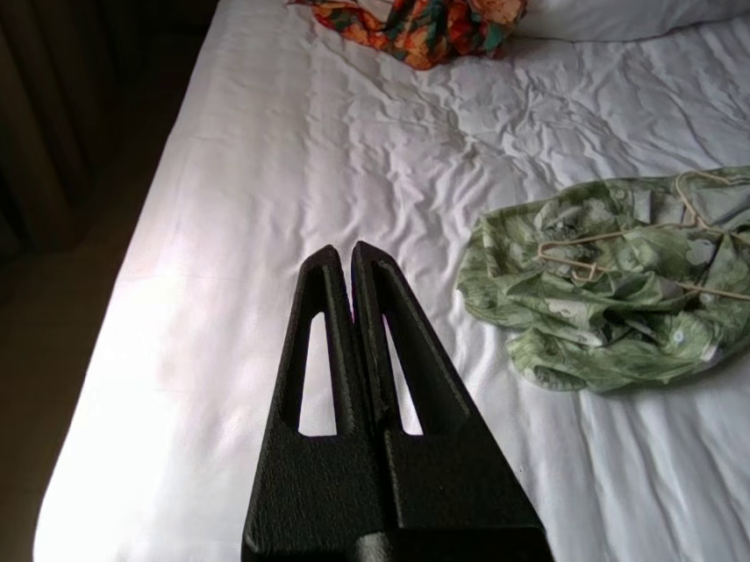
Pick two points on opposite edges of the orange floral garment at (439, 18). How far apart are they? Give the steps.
Actual size: about 37.4 cm
Edges: (316, 18), (520, 18)
Size in the image = 520 - 316 = 204 px
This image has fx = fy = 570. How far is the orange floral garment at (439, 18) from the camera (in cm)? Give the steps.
Distance = focal length * actual size / size in the image = 570 * 37.4 / 204 = 104.5 cm
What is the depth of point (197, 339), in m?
0.653
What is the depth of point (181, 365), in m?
0.631
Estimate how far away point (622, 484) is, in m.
0.548
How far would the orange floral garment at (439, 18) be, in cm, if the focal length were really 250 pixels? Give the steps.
Distance = focal length * actual size / size in the image = 250 * 37.4 / 204 = 45.8 cm
